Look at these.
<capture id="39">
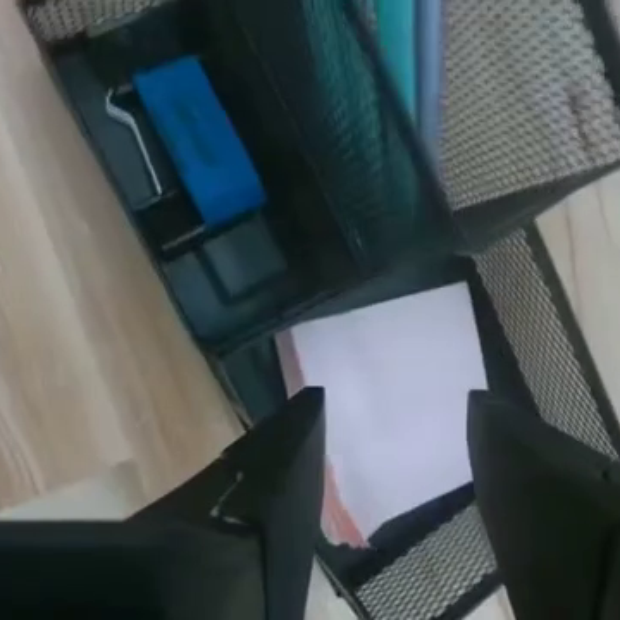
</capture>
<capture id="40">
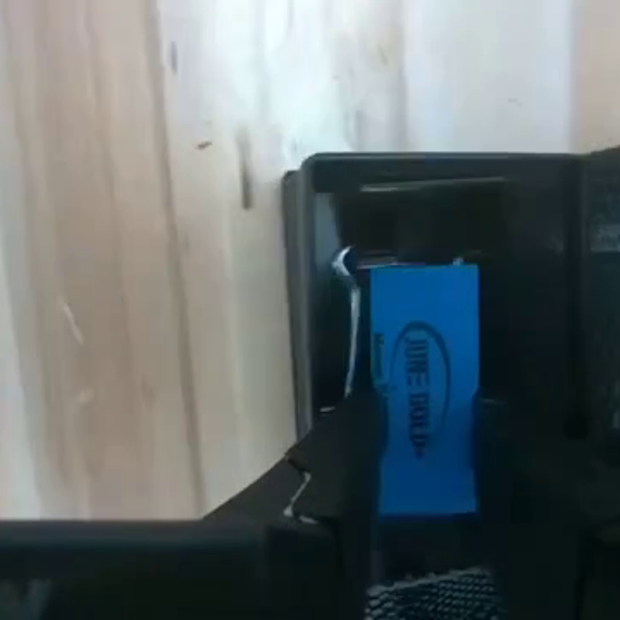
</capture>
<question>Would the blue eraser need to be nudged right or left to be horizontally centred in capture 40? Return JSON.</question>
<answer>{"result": "left"}</answer>
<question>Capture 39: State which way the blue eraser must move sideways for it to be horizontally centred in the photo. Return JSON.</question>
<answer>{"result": "right"}</answer>
